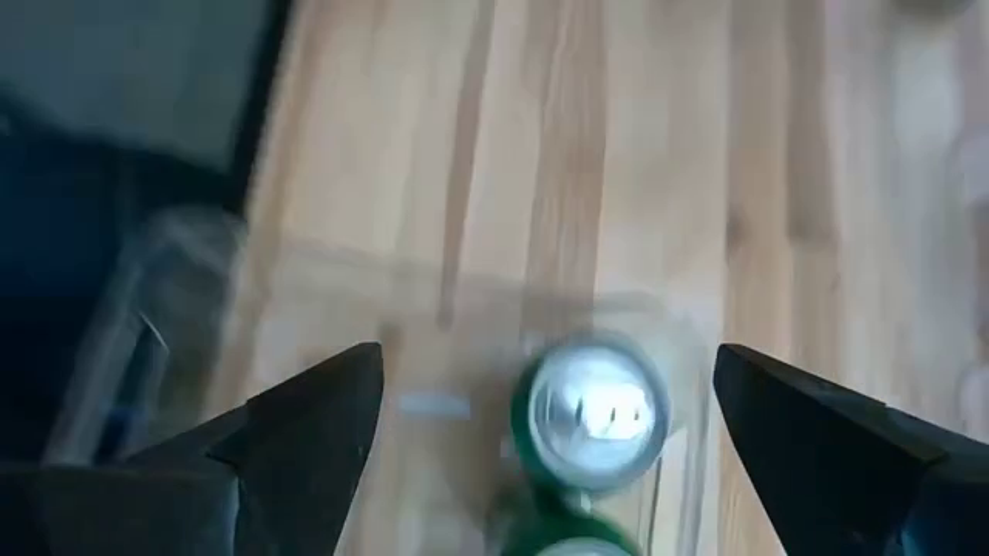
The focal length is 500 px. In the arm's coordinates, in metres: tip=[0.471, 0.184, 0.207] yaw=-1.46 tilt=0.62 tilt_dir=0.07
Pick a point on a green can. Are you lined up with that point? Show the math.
Green can: at (589, 399)
Going straight down, the gripper lands at: (523, 386)
Gap right in the image ≈ 0.024 m
Gap up in the image ≈ -0.005 m
Image right, in the arm's axes = (cos(yaw), sin(yaw)) = (cos(-1.46), sin(-1.46)) = (0.111, -0.994)
Image up, in the arm's axes = (-sin(yaw), cos(yaw)) = (0.994, 0.111)
Move = gap right · image right + gap up · image up = 0.024 · (0.111, -0.994) + (-0.005) · (0.994, 0.111) = (-0.002, -0.024) m
New position = tip + move = (0.471, 0.184) + (-0.002, -0.024) = (0.469, 0.160) m
Distance to move = √((-0.002)² + (-0.024)²) = 0.024 m
Lined up (within 0.02 m)? 0.024 ≥ 0.02, so no
